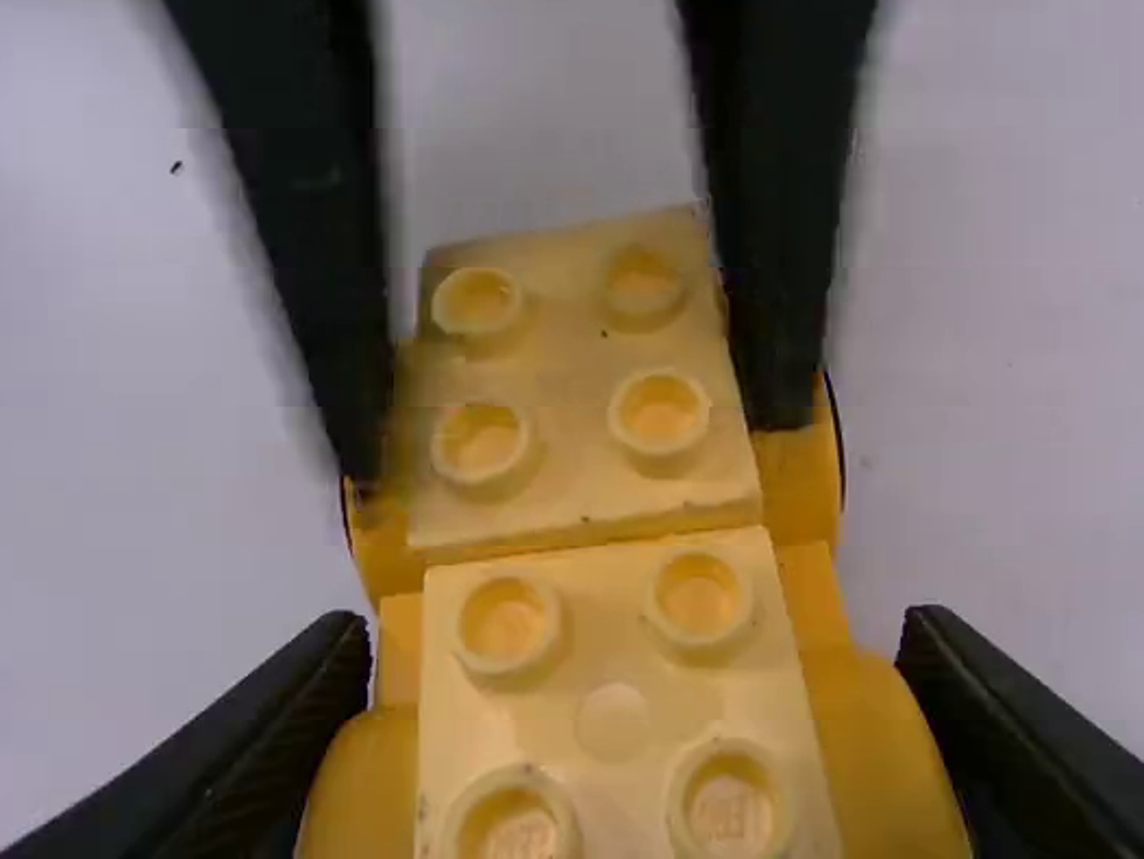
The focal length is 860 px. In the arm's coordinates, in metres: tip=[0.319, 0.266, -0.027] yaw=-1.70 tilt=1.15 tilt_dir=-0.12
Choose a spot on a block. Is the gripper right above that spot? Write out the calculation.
Block: at (618, 705)
Spot straight below the gripper: (648, 659)
Offset right in the image ≈ -0.001 m
Offset up in the image ≈ -0.012 m
Image right, in the arm's axes = (cos(yaw), sin(yaw)) = (cos(-1.70), sin(-1.70)) = (-0.129, -0.992)
Image up, in the arm's axes = (-sin(yaw), cos(yaw)) = (0.992, -0.129)
Move = offset right * image right + offset up * image up = -0.001 * (-0.129, -0.992) + (-0.012) * (0.992, -0.129) = (-0.012, 0.003) m
New position = tip + move = (0.319, 0.266) + (-0.012, 0.003) = (0.307, 0.269) m
Length of the move = sqrt((-0.012)^2 + 0.003^2) = 0.012 m
Lined up (within 0.02 m)? 0.012 < 0.02, so yes
